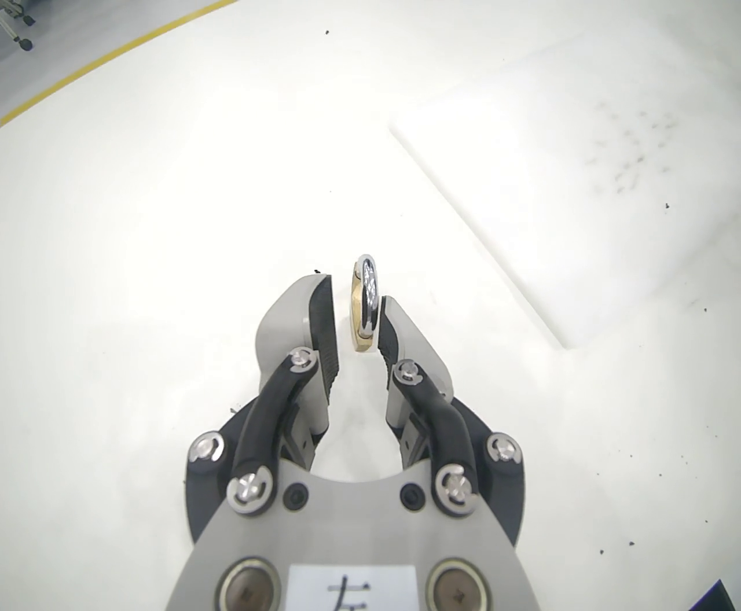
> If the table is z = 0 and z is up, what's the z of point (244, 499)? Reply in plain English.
Its height is 4.4 in.
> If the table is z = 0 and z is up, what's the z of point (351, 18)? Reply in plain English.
It's 0.0 in up.
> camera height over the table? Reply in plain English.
The camera is at 6.8 in.
